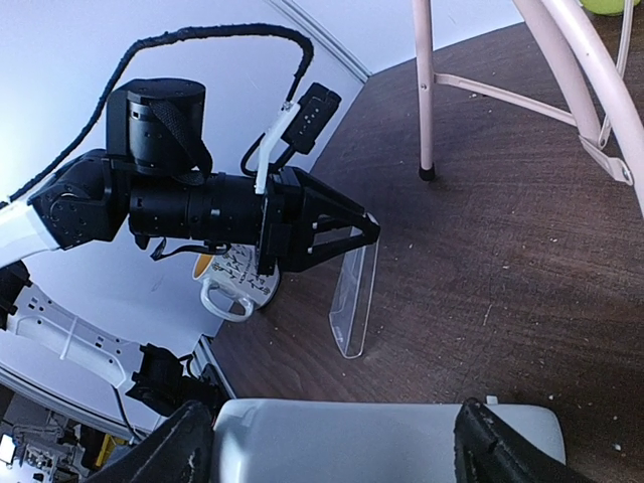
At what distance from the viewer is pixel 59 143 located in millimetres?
489

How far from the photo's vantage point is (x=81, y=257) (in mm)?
542

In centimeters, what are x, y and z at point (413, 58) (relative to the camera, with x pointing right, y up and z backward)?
(18.7, 39.2, -65.7)

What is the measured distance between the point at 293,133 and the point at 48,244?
0.762ft

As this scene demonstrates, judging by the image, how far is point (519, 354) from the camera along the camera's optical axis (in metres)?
0.215

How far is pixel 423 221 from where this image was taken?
37.1 centimetres

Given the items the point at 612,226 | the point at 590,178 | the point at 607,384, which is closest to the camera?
the point at 607,384

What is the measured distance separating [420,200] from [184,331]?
54.4 cm

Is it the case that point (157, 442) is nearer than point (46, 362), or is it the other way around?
point (157, 442)

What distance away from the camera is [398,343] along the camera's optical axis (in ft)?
1.012

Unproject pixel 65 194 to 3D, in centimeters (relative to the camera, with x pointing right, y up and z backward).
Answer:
(-20.0, 3.4, -20.7)

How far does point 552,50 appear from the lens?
0.157 meters

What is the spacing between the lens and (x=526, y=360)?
8.19 inches

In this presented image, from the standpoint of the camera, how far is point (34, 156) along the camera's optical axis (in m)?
0.465

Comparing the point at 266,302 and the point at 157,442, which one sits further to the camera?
the point at 266,302

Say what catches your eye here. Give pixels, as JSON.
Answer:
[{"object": "clear cover", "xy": [351, 292]}]

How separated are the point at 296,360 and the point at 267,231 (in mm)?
230

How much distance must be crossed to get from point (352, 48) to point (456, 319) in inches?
27.37
